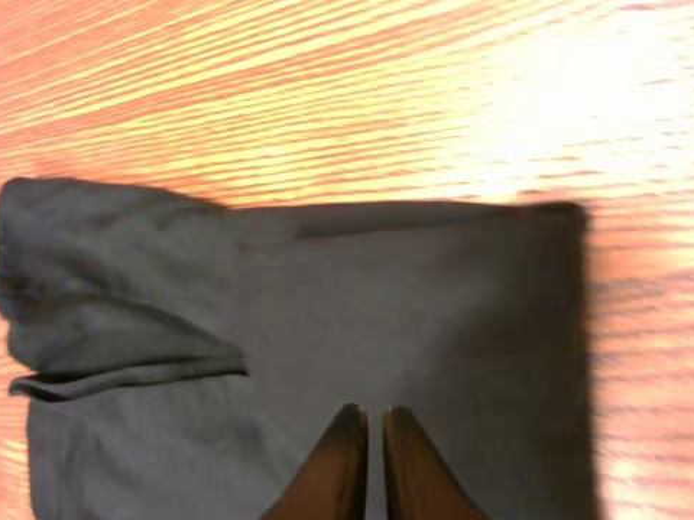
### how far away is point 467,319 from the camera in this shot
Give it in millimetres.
Its depth is about 179 millimetres.

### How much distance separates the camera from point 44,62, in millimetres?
I'd say 290 millimetres.

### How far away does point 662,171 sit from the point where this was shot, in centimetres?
It's roughly 14.9 centimetres from the lens.

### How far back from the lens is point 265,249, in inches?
It's about 8.8 inches away.

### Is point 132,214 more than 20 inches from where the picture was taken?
No.

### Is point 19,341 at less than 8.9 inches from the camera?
No.

